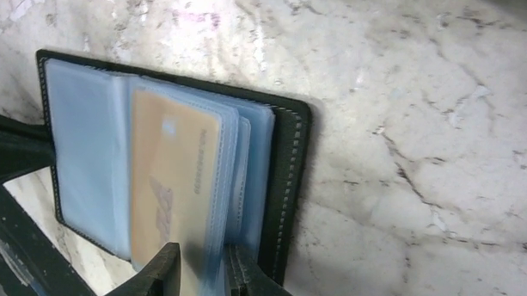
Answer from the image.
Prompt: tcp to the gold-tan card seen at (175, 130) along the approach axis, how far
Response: 1.3 inches

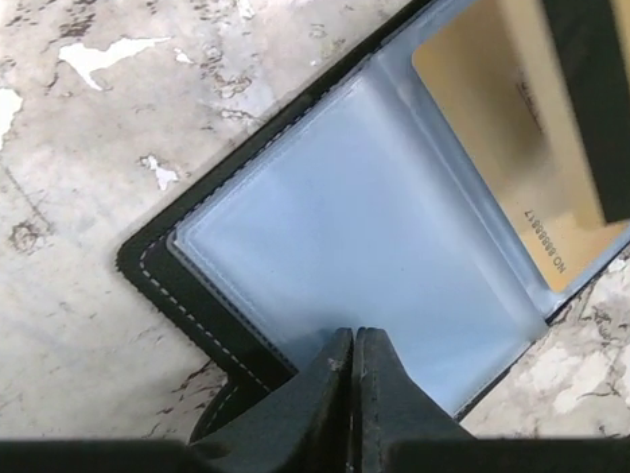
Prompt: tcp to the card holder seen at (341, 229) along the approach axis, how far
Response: 0.7 inches

